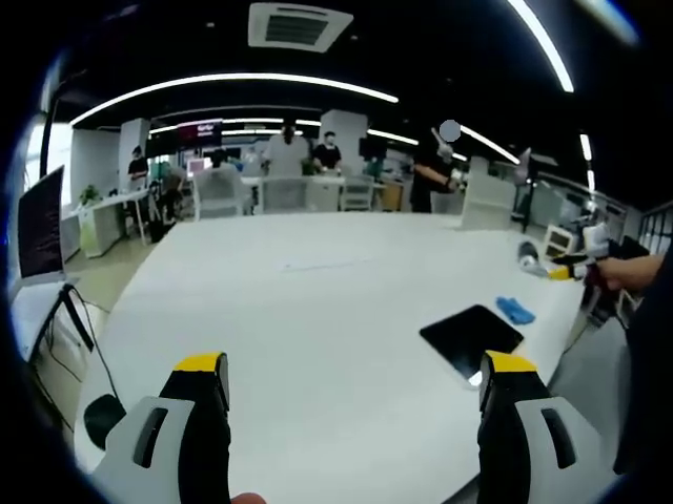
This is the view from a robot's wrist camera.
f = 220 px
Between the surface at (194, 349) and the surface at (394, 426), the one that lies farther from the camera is the surface at (194, 349).
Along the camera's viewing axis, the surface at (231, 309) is sixteen inches out.
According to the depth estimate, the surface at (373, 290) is twenty-one inches from the camera.
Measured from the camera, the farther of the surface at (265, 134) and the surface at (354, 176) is the surface at (265, 134).
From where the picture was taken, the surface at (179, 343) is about eleven inches away.
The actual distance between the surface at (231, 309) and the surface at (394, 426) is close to fourteen inches.
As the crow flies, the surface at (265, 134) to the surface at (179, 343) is two hundred fifty-six inches.
